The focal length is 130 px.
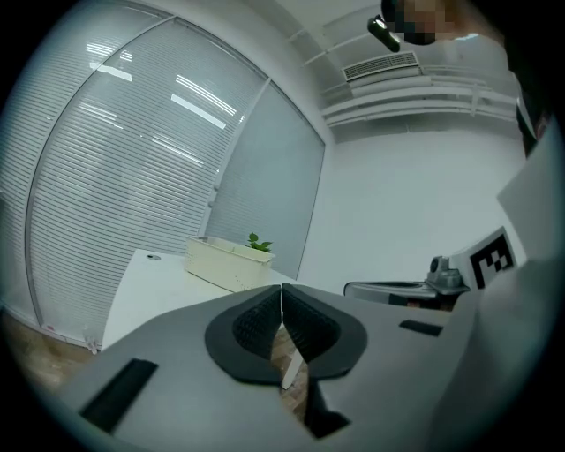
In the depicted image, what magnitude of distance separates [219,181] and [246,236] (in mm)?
421

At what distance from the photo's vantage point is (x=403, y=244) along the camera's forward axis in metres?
1.02

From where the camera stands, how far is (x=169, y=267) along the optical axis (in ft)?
1.42

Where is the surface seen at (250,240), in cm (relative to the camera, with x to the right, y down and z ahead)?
(-19.6, 10.2, 79.4)

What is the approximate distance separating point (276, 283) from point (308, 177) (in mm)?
1187

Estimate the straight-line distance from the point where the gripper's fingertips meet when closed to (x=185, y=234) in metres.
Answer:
0.77

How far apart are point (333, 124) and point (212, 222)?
2.04 metres

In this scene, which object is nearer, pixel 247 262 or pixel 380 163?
pixel 247 262

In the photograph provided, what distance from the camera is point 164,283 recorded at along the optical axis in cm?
31.2

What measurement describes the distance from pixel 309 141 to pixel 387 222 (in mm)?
1237

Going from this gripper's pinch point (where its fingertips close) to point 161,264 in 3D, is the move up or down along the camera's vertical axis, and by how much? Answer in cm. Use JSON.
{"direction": "down", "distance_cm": 11.3}

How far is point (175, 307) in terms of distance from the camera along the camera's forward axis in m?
0.24

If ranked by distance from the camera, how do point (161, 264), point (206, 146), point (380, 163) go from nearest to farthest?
point (161, 264)
point (206, 146)
point (380, 163)

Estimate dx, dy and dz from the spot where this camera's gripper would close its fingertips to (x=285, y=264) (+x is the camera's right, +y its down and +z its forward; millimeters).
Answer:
(23, 353, 1185)

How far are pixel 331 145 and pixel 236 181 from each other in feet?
5.44

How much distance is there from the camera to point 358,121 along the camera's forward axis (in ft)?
5.54

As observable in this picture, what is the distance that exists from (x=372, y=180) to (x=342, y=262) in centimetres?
102.9

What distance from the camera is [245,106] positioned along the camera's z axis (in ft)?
2.60

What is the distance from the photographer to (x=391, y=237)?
3.635 ft

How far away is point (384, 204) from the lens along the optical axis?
1226 millimetres

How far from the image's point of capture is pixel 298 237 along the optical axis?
141.2 cm

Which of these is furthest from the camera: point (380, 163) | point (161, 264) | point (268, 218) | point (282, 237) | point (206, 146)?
point (380, 163)

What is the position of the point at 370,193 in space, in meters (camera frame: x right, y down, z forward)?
(1.005, -0.345, 1.347)

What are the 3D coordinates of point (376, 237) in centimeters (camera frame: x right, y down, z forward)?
(96.4, 13.6, 119.9)

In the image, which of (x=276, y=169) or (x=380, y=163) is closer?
(x=276, y=169)

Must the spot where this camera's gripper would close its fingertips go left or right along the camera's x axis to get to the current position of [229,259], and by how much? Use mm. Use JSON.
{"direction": "left", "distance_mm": 193}

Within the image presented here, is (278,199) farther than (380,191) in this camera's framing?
No
